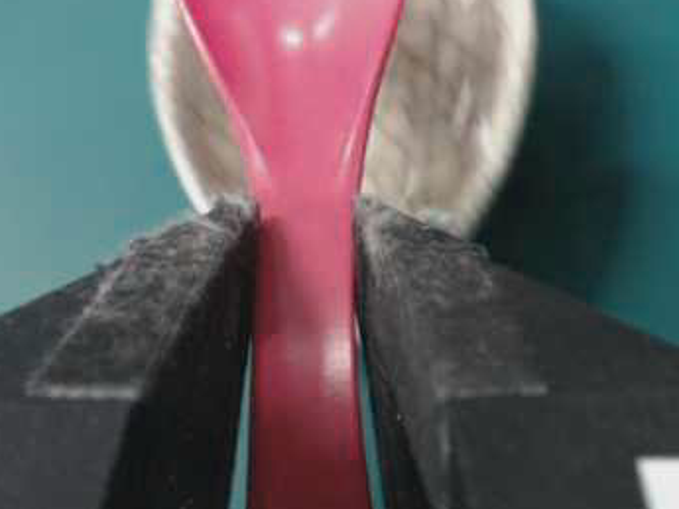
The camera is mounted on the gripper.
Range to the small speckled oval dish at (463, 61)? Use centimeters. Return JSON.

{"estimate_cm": 21.1}

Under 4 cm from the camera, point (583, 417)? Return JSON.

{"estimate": false}

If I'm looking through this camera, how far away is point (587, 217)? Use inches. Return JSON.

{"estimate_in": 8.4}

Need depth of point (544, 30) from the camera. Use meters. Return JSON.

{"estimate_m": 0.231}

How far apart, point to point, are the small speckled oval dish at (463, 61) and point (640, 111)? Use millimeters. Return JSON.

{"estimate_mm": 34}

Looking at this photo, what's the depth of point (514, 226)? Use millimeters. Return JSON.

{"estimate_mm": 214}

